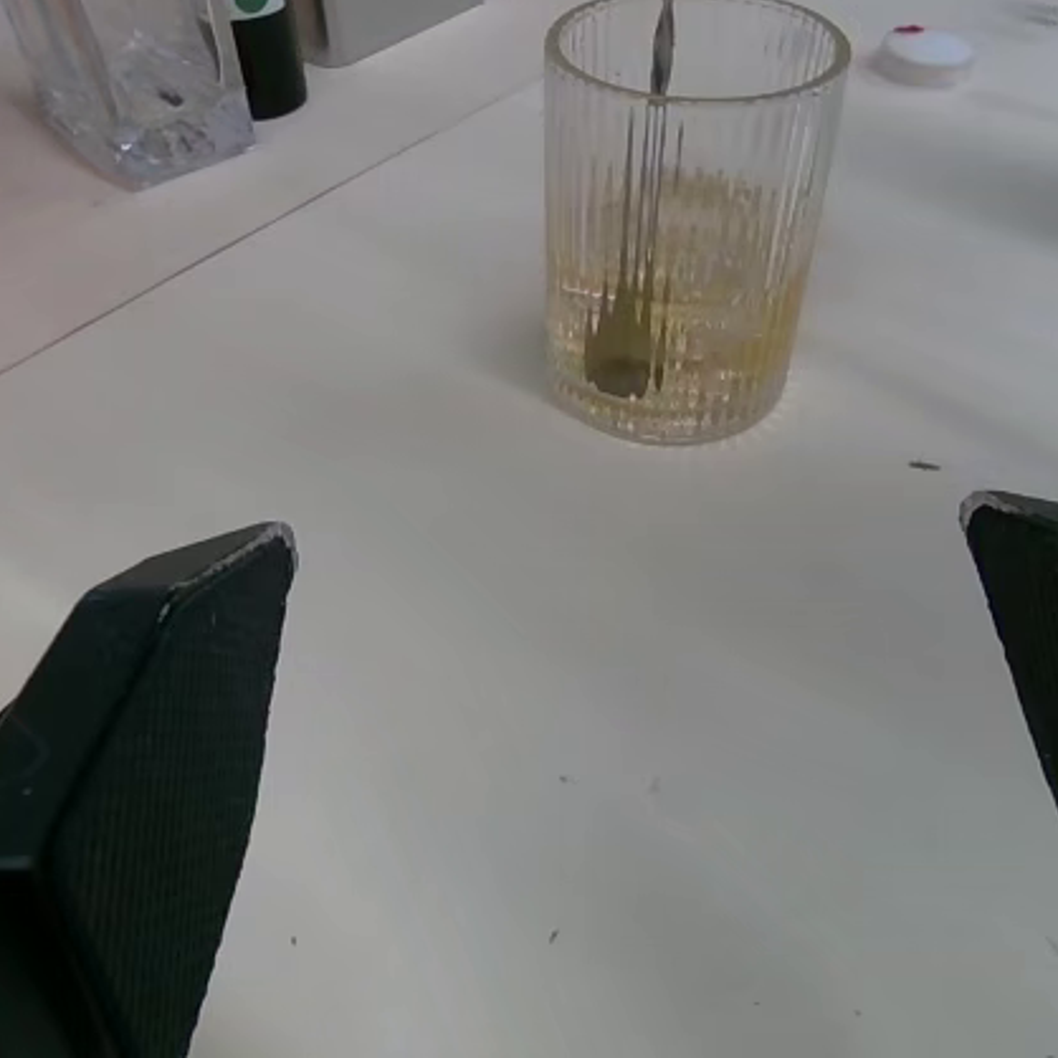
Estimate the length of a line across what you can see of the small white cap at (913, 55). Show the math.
Physical size ≈ 3.9 cm
Opposite edges: (877, 52), (973, 61)
Apparent size = sqrt((973 - 877)^2 + (61 - 52)^2) = 96 px
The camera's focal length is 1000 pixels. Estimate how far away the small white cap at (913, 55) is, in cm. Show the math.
Depth = focal length * physical size / apparent size = 1000 * 3.9 / 96 = 40.6 cm
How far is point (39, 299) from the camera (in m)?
0.326
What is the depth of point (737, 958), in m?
0.168
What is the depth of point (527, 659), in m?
0.216
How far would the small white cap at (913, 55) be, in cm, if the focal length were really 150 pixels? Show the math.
Depth = focal length * physical size / apparent size = 150 * 3.9 / 96 = 6.1 cm
